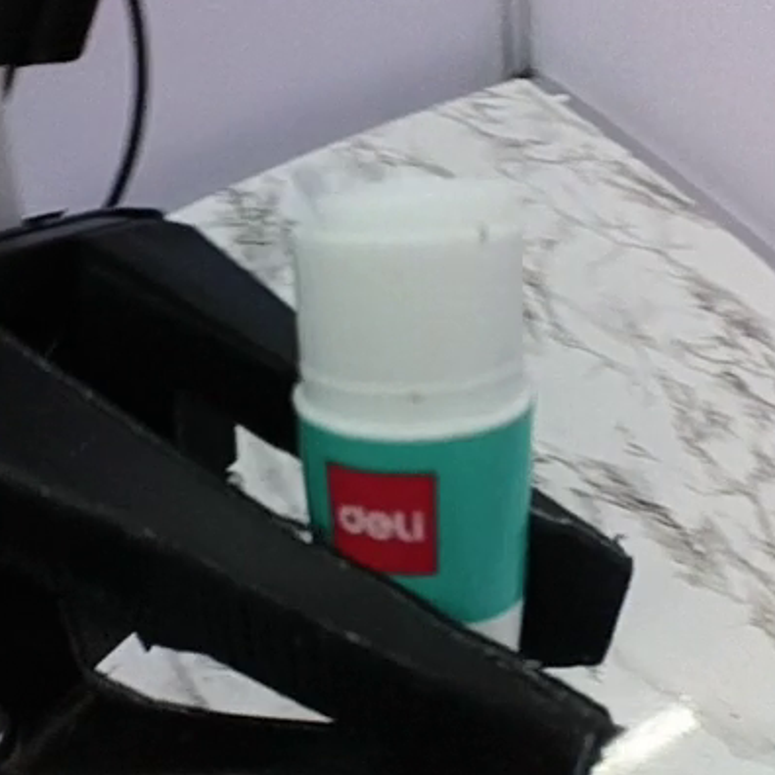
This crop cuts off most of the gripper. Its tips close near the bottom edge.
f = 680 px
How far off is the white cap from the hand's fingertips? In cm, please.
7.7 centimetres
